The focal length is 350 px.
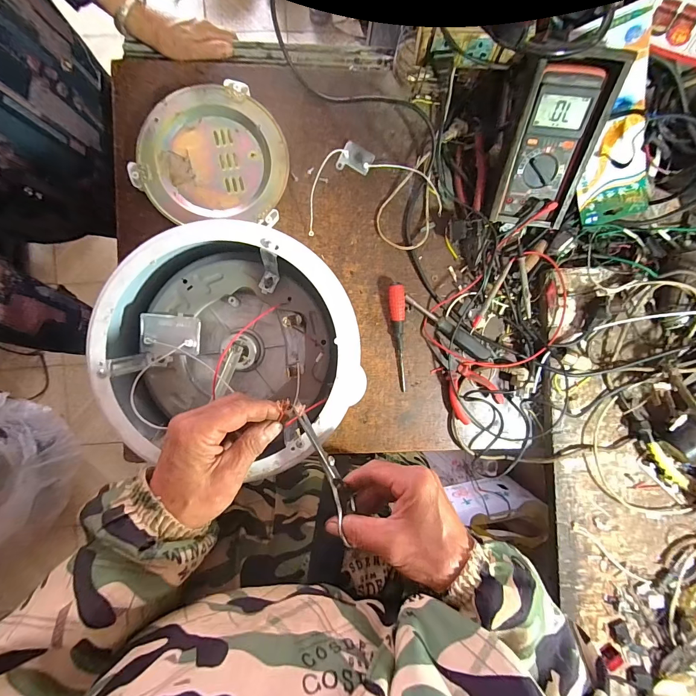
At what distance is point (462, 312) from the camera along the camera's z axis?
53.5 cm

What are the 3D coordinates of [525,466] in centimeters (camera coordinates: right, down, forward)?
(63.4, 42.4, 124.7)

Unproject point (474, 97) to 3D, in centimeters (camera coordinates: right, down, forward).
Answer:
(19.3, -38.0, 52.9)

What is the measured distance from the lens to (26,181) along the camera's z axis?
0.41m

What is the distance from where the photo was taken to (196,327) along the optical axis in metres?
0.37

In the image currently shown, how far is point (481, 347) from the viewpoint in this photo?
1.744 feet

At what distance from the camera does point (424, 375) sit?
0.55 m

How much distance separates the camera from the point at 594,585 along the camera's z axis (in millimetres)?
539

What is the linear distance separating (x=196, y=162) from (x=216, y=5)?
121.2cm

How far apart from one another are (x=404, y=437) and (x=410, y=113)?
50.1 cm

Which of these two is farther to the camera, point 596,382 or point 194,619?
point 596,382

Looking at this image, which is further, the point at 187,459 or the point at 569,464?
the point at 569,464

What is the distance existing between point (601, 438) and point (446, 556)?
0.41 m

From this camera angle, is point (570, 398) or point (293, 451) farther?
point (570, 398)

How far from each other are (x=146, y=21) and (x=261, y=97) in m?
0.16

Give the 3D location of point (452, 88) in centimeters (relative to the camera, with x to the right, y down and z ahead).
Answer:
(15.0, -37.4, 50.2)

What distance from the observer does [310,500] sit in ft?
1.28

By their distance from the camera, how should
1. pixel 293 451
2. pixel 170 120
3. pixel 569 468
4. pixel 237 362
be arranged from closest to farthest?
pixel 293 451 → pixel 237 362 → pixel 170 120 → pixel 569 468

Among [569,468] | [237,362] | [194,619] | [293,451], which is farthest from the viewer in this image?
[569,468]

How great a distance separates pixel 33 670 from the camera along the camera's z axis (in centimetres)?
23.2

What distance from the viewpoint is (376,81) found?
1.713ft

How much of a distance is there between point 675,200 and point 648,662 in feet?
2.32

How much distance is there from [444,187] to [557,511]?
52.8 centimetres
